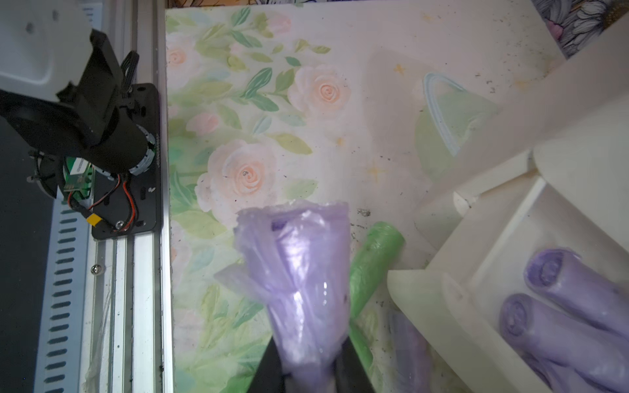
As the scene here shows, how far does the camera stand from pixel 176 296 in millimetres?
246

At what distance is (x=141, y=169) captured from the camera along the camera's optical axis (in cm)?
26.3

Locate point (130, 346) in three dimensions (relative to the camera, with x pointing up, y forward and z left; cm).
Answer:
(-13.9, 23.2, 18.9)

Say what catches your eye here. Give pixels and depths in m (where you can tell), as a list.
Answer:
- open drawer (442, 306): 0.124 m
- crinkly lilac roll (299, 265)

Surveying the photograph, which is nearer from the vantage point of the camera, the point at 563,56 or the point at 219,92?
the point at 219,92

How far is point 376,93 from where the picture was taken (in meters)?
0.340

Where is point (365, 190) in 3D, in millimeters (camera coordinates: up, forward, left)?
(18, 298, -76)

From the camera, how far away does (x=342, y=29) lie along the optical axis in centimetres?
36.8

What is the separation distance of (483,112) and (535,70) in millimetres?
151

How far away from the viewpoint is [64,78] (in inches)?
5.35

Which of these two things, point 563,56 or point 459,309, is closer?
point 459,309

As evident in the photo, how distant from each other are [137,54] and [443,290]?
0.446 m

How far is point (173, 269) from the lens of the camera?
0.254 meters

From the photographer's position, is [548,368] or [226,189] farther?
[226,189]

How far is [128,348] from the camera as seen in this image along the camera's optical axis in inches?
9.09

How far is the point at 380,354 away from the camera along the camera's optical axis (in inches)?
9.65

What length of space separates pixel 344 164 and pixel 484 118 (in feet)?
0.799

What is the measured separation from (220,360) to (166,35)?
0.429 metres
